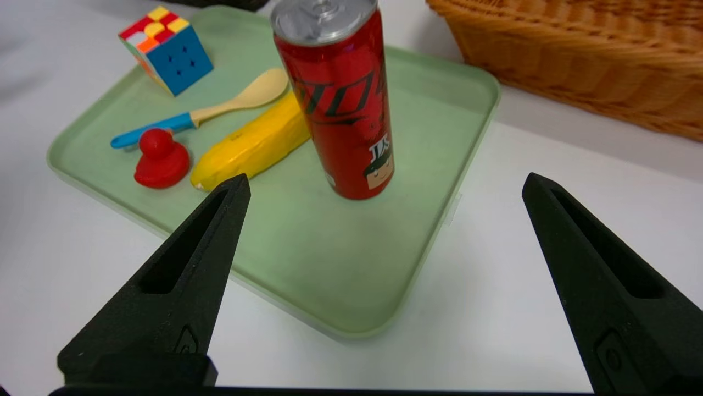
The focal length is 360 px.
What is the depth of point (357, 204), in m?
0.291
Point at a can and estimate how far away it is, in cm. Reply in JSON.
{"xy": [328, 31], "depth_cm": 16.4}
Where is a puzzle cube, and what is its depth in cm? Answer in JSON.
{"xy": [162, 42], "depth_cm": 34.0}
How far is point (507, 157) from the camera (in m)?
0.298
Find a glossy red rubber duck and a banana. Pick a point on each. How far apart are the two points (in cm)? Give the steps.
Glossy red rubber duck: pixel (165, 161), depth ~ 30.6 cm
Banana: pixel (264, 141), depth ~ 29.2 cm
Difference in the image plane ~ 9.1 cm
Depth difference = 30.6 - 29.2 = 1.4 cm
Distance = sqrt(difference in the image plane**2 + depth difference**2) = sqrt(9.1**2 + 1.4**2) = 9.2 cm
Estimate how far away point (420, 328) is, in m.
0.239
